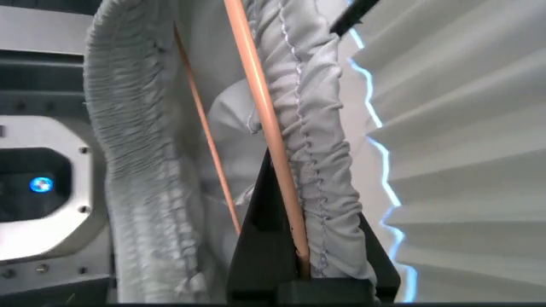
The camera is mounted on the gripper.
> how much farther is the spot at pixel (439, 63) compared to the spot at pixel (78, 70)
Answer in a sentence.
The additional distance from the camera to the spot at pixel (439, 63), beyond the spot at pixel (78, 70), is 30.4 inches.
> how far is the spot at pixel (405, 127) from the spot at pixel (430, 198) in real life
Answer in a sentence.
The spot at pixel (430, 198) and the spot at pixel (405, 127) sit about 12.4 inches from each other.
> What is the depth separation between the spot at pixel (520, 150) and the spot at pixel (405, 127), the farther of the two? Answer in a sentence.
The spot at pixel (405, 127) is farther from the camera than the spot at pixel (520, 150) by 14.5 inches.
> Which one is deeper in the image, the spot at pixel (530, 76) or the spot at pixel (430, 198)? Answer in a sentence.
Ranking the spot at pixel (430, 198) and the spot at pixel (530, 76) by depth, the farther comes out as the spot at pixel (430, 198).
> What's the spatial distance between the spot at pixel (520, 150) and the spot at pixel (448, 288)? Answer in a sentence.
The vector from the spot at pixel (520, 150) to the spot at pixel (448, 288) has a length of 23.1 inches.
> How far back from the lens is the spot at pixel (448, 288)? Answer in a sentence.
Along the camera's viewing axis, the spot at pixel (448, 288) is 41.4 inches out.
